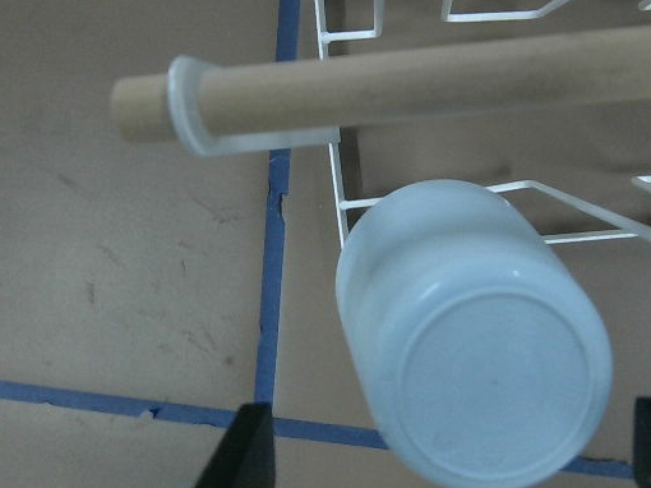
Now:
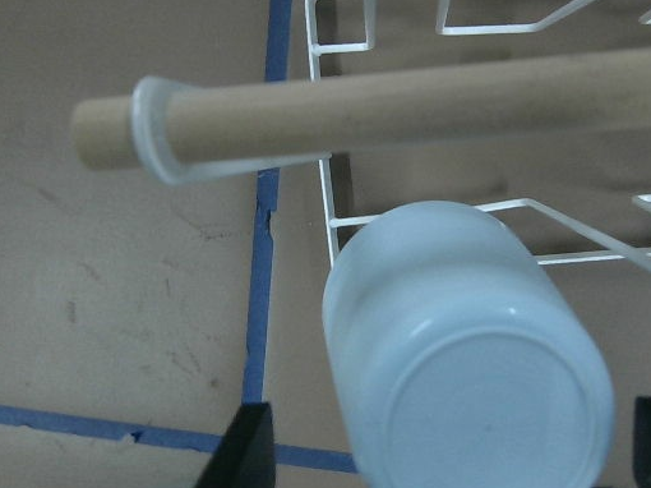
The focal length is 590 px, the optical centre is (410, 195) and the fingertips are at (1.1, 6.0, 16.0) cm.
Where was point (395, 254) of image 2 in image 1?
[405, 226]
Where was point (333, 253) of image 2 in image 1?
[343, 234]
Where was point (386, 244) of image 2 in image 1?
[396, 218]
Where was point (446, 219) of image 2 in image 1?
[452, 194]
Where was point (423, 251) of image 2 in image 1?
[431, 223]
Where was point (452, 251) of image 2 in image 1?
[459, 222]
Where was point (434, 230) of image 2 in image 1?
[441, 204]
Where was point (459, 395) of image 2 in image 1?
[467, 351]
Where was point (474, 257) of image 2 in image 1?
[479, 227]
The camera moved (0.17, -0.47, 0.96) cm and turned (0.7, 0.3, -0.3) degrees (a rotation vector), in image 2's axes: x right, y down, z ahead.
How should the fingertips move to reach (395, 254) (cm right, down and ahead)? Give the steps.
Match in image 1: (405, 226)
Lens distortion: small
Corrected for the turn = (405, 226) rotated by (-0.7, -0.3, 0.3) degrees = (402, 233)
Disparity in y = 233 − 254 = -21 px
Pixels from centre = 233 − 195 = 38 px
Depth = (focal length × move down − pixels from centre × move ahead) / disparity = (590 × (-0.47) − 38 × 0.96) / (-21) = (-277.3 − 36.48) / (-21) = -313.78 / (-21) = 14.9 cm
Right of the camera = (x − centre x) × depth / focal length = (395 − 410) × 14.9 / 590 = -0.4 cm
Down from the camera = (y − centre y) × depth / focal length = (254 − 195) × 14.9 / 590 = 1.5 cm
From the fingertips = (right, down, depth) − fingertips = (-0.4, 1.5, 14.9) − (1.1, 6.0, 16.0) = (-1.5, -4.5, -1.1) cm
If I closed now, would that point be between the fingertips? no
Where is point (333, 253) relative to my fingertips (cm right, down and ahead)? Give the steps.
Match in image 1: (343, 234)
Lens distortion: small
Corrected for the turn = (343, 234) rotated by (-0.7, -0.3, 0.3) degrees = (340, 241)
Disparity in y = 241 − 253 = -12 px
Pixels from centre = 241 − 195 = 46 px
Depth = (focal length × move down − pixels from centre × move ahead) / disparity = (590 × (-0.47) − 46 × 0.96) / (-12) = (-277.3 − 44.16) / (-12) = -321.46 / (-12) = 26.8 cm
Right of the camera = (x − centre x) × depth / focal length = (333 − 410) × 26.8 / 590 = -3.5 cm
Down from the camera = (y − centre y) × depth / focal length = (253 − 195) × 26.8 / 590 = 2.6 cm
From the fingertips = (right, down, depth) − fingertips = (-3.5, 2.6, 26.8) − (1.1, 6.0, 16.0) = (-4.6, -3.4, 10.8) cm
If I closed now, would that point be between the fingertips? no
